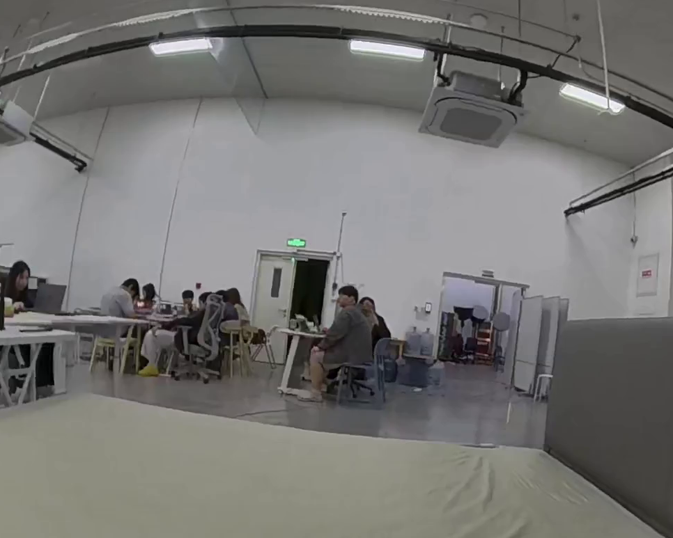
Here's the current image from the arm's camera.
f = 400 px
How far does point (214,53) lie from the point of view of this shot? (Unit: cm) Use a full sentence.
In this image, the depth of point (214,53) is roughly 556.5 centimeters.
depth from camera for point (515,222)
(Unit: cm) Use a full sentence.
Point (515,222) lies at roughly 736.8 centimeters from the camera.
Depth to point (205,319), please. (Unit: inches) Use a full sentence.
Seen from the camera, point (205,319) lies at a depth of 186.9 inches.
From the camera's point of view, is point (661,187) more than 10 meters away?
No
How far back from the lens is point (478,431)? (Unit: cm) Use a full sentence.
The camera sees point (478,431) at a depth of 368.4 centimeters.
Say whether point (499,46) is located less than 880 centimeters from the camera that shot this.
Yes
